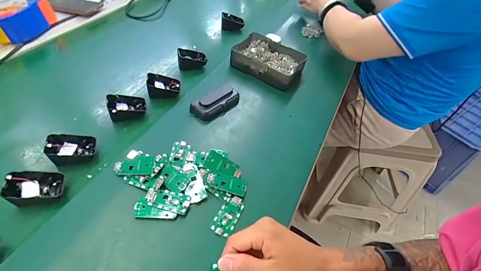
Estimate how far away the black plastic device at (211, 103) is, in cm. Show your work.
Edges: (193, 115), (237, 90)
Actual span ≈ 10.3 cm
Apparent span = √((237 - 193)² + (115 - 90)²) = 51 px
Focal length ≈ 270 px
Distance from the camera = focal length × actual span / apparent span = 270 × 10.3 / 51 = 54.5 cm
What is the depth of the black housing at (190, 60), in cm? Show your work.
Edges: (177, 59), (207, 59)
Actual span ≈ 7.0 cm
Apparent span = 207 - 177 = 30 px
Distance from the camera = focal length × actual span / apparent span = 270 × 7.0 / 30 = 63.0 cm
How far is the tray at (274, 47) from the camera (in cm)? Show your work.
Edges: (231, 47), (299, 78)
Actual span ≈ 18.2 cm
Apparent span = √((299 - 231)² + (78 - 47)²) = 75 px
Distance from the camera = focal length × actual span / apparent span = 270 × 18.2 / 75 = 65.5 cm
